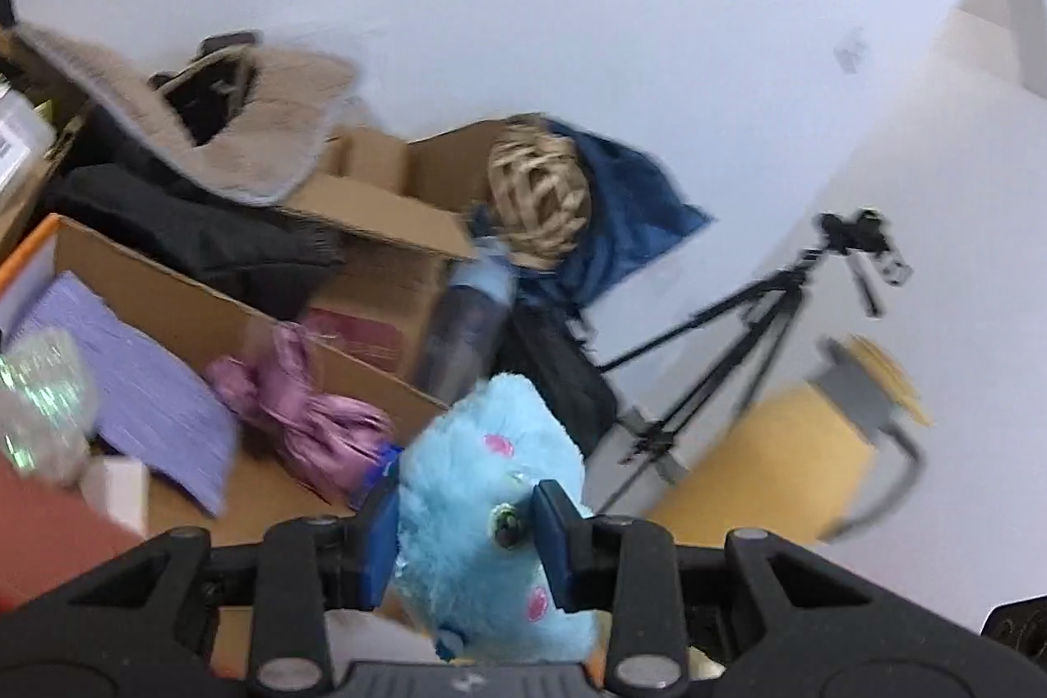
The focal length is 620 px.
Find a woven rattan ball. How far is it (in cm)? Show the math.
Location: (541, 191)
Edge pixels: (511, 123), (561, 257)
Span in the image = √((561 − 511)² + (257 − 123)²) = 143 px
Real span ≈ 20.7 cm
Distance = focal length × real span ÷ span in the image = 620 × 20.7 ÷ 143 = 89.7 cm
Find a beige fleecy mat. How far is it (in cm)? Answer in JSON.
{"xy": [245, 124], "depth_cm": 47.6}
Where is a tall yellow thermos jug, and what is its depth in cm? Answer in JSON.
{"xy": [794, 454], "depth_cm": 44.3}
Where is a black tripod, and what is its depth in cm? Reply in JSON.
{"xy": [761, 331], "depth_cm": 99.8}
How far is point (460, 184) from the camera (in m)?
0.62
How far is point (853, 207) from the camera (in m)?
1.27
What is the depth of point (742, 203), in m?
1.20
